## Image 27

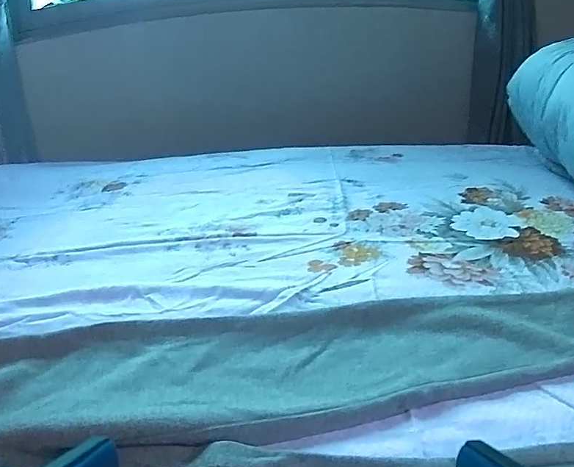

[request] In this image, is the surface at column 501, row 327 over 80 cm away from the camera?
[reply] no
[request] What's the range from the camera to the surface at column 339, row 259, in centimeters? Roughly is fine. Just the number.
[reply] 74
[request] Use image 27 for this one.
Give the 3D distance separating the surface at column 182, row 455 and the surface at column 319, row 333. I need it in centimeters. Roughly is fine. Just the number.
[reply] 22
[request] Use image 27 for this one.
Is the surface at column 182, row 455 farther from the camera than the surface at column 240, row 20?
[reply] no
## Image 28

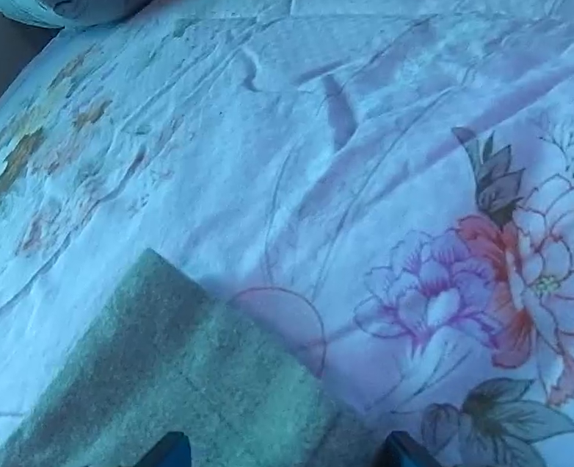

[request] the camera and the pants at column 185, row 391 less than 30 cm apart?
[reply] yes
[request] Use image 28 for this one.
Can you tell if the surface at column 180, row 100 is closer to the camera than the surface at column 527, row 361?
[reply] no
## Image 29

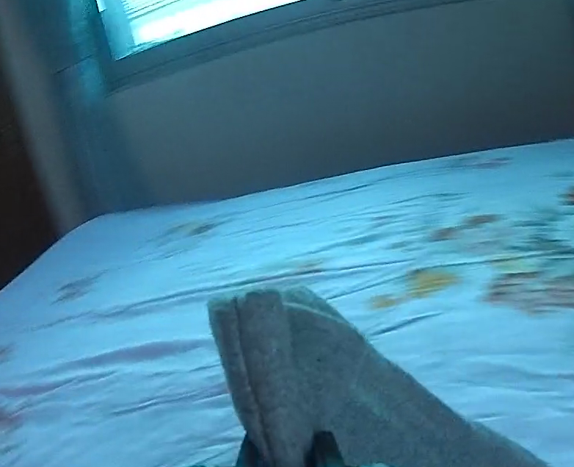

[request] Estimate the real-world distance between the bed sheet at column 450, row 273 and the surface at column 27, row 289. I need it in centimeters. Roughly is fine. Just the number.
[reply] 86
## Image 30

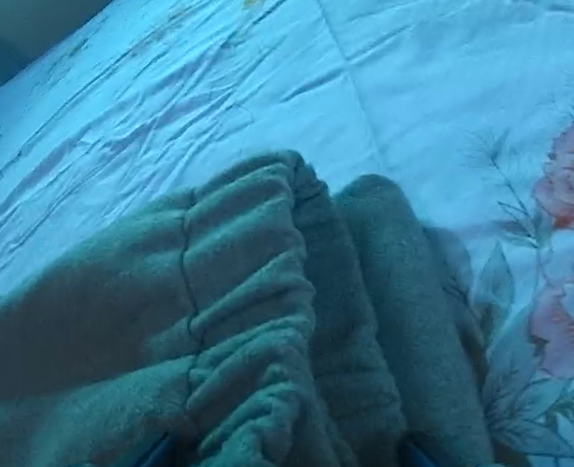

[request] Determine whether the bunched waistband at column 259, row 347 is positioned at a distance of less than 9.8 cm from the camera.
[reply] no
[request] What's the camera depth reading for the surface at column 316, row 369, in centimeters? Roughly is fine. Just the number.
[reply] 14
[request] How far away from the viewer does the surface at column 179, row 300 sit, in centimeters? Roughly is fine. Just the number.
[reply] 16
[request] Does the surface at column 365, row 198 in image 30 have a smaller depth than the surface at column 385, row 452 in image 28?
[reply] no
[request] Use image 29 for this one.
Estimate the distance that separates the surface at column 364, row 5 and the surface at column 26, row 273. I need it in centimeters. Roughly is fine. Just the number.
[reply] 122
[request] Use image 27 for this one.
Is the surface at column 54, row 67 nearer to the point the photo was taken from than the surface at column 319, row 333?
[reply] no
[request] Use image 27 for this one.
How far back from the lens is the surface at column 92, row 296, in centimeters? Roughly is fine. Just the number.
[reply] 67
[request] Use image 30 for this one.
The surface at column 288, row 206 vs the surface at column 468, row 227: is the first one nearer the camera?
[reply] yes
